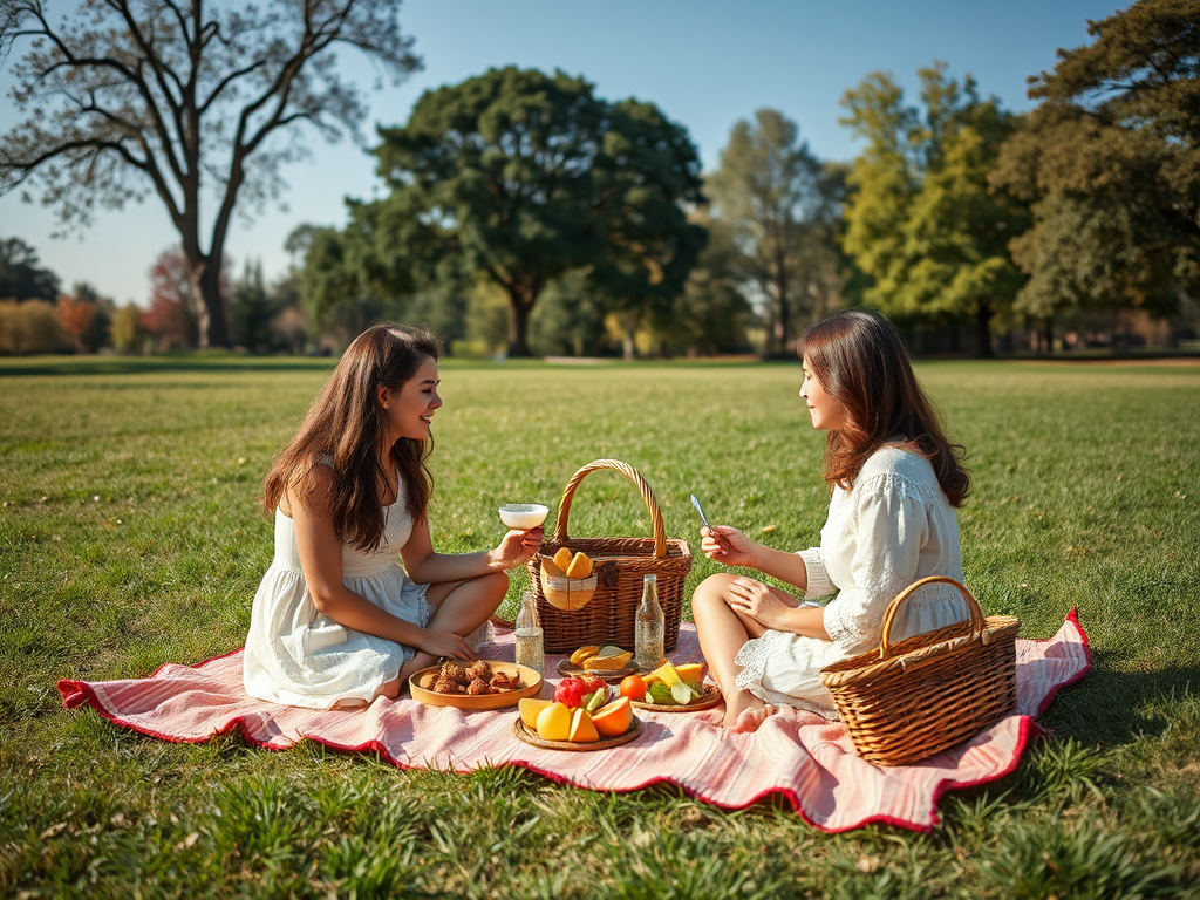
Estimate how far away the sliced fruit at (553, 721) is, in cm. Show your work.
Edges: (554, 702), (554, 740)
True size ≈ 14.6 cm
Apparent size = 740 - 702 = 38 px
Focal length ≈ 880 px
Distance from the camera = focal length * true size / apparent size = 880 * 14.6 / 38 = 338.1 cm
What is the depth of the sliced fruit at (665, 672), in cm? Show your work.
Edges: (645, 680), (669, 662)
True size ≈ 13.5 cm
Apparent size = sqrt((669 - 645)^2 + (680 - 662)^2) = 30 px
Distance from the camera = focal length * true size / apparent size = 880 * 13.5 / 30 = 396.0 cm
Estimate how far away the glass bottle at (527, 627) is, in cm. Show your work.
Edges: (527, 590), (530, 667)
True size ≈ 37.4 cm
Apparent size = sqrt((530 - 527)^2 + (667 - 590)^2) = 77 px
Distance from the camera = focal length * true size / apparent size = 880 * 37.4 / 77 = 427.4 cm
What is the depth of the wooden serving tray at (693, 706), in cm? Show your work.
Edges: (634, 708), (717, 687)
True size ≈ 36.5 cm
Apparent size = sqrt((717 - 634)^2 + (708 - 687)^2) = 86 px
Distance from the camera = focal length * true size / apparent size = 880 * 36.5 / 86 = 373.5 cm
